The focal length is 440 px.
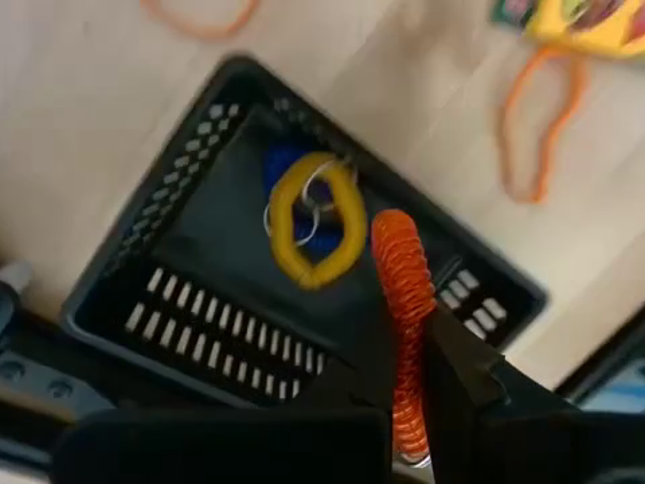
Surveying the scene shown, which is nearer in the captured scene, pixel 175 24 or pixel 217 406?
pixel 175 24

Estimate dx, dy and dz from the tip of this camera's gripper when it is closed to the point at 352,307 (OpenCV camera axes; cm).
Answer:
(-0.3, 1.3, 11.3)

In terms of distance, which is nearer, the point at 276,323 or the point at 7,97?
the point at 7,97

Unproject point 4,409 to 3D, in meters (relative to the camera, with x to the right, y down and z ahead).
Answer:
(-0.148, 0.078, 0.214)

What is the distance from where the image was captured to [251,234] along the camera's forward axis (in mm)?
200

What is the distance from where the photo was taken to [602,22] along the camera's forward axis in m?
0.168

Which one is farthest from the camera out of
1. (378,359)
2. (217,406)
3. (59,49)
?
(217,406)

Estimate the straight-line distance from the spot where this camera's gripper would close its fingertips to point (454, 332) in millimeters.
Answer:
24

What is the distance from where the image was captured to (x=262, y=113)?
0.178m

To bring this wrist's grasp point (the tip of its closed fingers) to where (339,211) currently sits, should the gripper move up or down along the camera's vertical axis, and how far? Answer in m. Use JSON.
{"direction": "up", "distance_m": 0.033}

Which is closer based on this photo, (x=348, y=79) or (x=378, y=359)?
(x=378, y=359)

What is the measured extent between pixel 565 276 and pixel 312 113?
182mm

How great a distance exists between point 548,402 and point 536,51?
6.77 inches

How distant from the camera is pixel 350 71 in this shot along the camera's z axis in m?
0.178

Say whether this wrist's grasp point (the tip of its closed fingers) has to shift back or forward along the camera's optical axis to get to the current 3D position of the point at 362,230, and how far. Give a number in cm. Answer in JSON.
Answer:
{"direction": "forward", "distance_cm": 7.0}

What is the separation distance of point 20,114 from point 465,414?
18.8 cm

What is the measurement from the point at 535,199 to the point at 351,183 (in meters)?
0.104

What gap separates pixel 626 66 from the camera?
18.7 centimetres

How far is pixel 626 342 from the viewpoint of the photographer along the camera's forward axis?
0.834 feet

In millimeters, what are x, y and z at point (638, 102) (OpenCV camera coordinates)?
(151, -67, 195)

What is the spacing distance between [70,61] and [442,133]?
0.489ft

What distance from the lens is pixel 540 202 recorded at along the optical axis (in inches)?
8.36

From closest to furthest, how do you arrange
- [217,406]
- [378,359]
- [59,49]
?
[378,359]
[59,49]
[217,406]

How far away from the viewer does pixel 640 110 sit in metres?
0.198

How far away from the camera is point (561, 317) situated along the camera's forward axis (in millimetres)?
247

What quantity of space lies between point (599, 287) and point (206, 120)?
0.232 meters

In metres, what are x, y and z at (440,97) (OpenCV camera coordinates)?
(0.051, -0.063, 0.186)
